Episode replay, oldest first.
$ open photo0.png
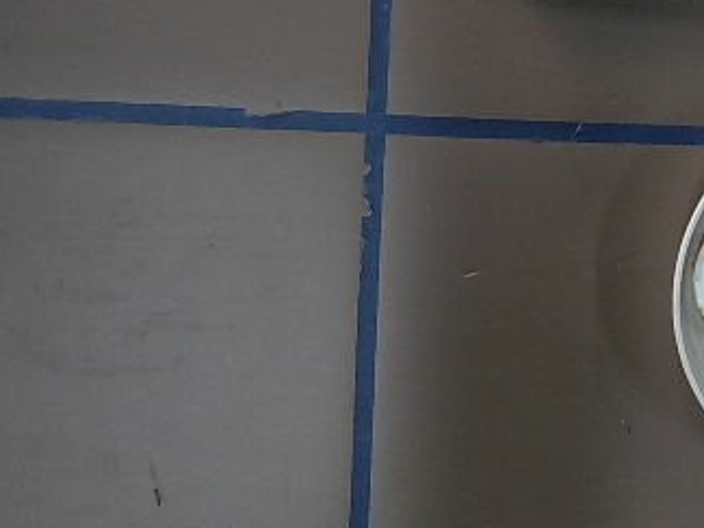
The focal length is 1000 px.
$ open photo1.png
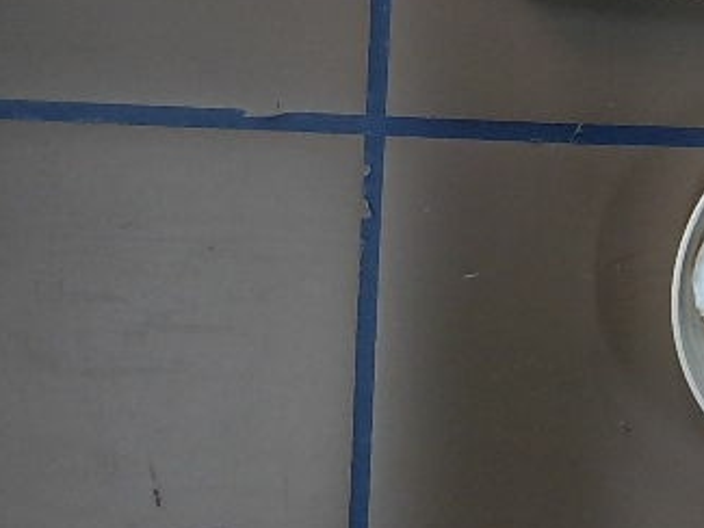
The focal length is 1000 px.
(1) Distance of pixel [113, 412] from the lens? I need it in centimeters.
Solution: 53.0
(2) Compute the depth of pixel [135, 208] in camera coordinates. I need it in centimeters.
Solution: 51.1
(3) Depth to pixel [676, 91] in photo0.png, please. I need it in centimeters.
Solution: 48.3
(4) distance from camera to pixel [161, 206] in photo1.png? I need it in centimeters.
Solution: 51.0
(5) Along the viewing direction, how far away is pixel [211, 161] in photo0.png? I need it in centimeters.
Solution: 50.4
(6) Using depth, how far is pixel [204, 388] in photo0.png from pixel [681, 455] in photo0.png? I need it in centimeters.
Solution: 24.7
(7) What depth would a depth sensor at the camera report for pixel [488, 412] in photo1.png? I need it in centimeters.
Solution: 51.8
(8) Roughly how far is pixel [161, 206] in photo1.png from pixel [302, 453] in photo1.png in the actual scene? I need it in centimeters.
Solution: 14.5
